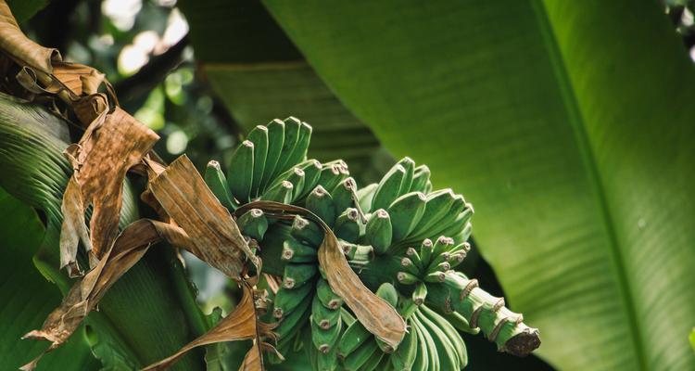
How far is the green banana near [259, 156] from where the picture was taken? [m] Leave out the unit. 1.85
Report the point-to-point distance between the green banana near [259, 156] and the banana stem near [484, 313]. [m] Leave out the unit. 0.40
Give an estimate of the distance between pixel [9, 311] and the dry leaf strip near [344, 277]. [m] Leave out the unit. 0.75
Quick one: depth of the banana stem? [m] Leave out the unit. 1.73
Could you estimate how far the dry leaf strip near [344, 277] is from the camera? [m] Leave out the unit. 1.68
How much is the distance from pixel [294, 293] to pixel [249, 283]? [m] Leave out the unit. 0.08
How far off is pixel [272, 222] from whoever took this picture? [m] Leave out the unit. 1.80
